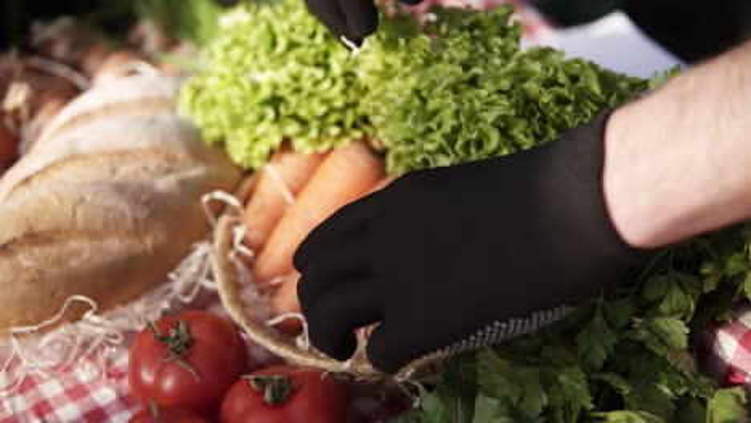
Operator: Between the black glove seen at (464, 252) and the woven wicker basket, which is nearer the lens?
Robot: the black glove
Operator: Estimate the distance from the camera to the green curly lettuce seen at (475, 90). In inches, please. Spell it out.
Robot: twenty-eight inches
